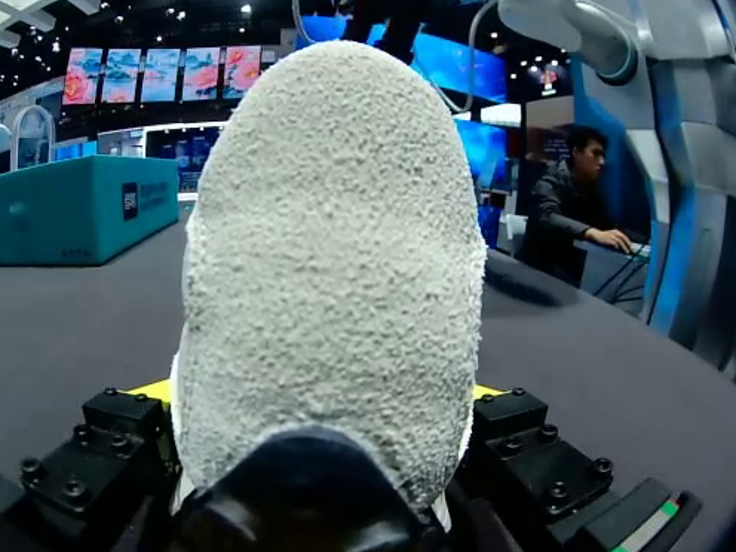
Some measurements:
### Report the point-to-point distance between the surface at [592, 300] and the surface at [531, 287].
3.5 inches

### How far from the camera would you say the surface at [138, 42] is?
119.9 inches

### Could you check which is nearer to the camera, the surface at [531, 287] or the surface at [536, 365]?
the surface at [536, 365]

### Estimate the distance that separates the surface at [536, 365] and the surface at [138, 42].
243.9 inches

### Please determine how far apart the surface at [152, 475] and the surface at [557, 340] are.
10.5 inches

